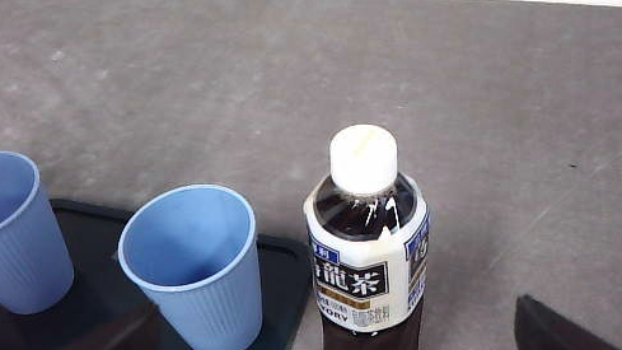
With respect to the gripper, is the dark oolong tea bottle seen at (x=365, y=284) located on the left or on the right? Answer in a sentence.

It's right for the dark oolong tea bottle seen at (x=365, y=284).

Along the approach direction, how far is the dark oolong tea bottle seen at (x=365, y=284) past the fingertips? Roughly is fine. Tell me briefly.

14 centimetres.

